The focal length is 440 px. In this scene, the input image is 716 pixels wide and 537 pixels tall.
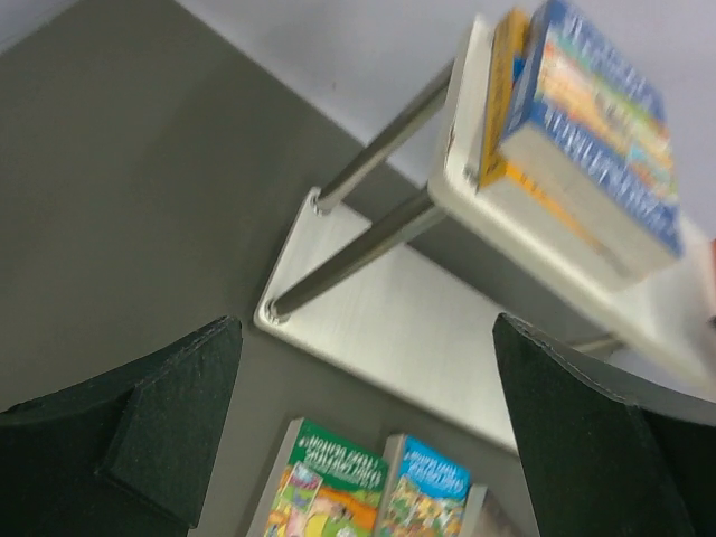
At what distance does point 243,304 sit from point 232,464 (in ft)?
0.576

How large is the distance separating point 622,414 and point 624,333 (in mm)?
291

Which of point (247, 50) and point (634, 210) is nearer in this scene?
point (634, 210)

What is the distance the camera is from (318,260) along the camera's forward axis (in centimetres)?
52.9

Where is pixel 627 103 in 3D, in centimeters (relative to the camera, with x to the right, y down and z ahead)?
(19.3, -12.1, 31.7)

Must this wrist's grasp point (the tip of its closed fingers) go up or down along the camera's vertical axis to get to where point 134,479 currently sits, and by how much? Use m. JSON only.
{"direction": "down", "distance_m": 0.021}

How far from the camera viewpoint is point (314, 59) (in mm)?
668

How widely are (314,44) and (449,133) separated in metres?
0.477

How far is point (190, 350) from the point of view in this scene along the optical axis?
11.0cm

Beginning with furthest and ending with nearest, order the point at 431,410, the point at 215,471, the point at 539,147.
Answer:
the point at 431,410 → the point at 215,471 → the point at 539,147

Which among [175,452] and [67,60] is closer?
[175,452]

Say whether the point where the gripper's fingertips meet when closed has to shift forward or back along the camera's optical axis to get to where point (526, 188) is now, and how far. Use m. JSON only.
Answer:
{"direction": "forward", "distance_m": 0.103}

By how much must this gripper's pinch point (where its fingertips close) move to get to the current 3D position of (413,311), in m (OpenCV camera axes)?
(0.065, 0.037, 0.435)

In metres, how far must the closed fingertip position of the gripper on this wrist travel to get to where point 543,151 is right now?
0.158

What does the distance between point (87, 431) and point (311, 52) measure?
69.0cm

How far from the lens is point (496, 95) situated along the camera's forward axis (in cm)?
29.2

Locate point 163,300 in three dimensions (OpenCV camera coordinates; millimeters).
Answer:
(-217, 34, 473)

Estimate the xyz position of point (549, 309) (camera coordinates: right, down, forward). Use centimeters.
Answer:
(37.1, 8.0, 86.9)

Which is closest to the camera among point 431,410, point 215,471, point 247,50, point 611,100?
point 611,100

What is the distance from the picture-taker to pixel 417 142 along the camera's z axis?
0.733 meters

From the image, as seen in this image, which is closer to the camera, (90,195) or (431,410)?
(90,195)

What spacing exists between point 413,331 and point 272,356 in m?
0.182

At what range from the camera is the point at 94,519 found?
0.243 ft

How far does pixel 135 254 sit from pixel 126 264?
0.015m

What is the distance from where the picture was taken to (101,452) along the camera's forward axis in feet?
0.240

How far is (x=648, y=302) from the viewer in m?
0.336

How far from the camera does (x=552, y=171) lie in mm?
247
